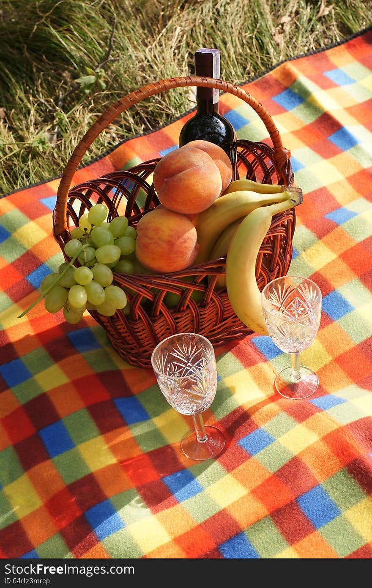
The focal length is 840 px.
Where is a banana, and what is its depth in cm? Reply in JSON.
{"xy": [247, 261], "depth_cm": 94.8}
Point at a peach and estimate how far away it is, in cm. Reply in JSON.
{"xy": [187, 181], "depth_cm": 95.7}
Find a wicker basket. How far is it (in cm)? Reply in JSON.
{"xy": [201, 276], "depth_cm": 94.7}
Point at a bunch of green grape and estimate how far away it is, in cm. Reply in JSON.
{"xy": [93, 268], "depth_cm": 95.2}
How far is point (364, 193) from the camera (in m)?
1.29
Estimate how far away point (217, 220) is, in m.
1.00
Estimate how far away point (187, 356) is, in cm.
95.0
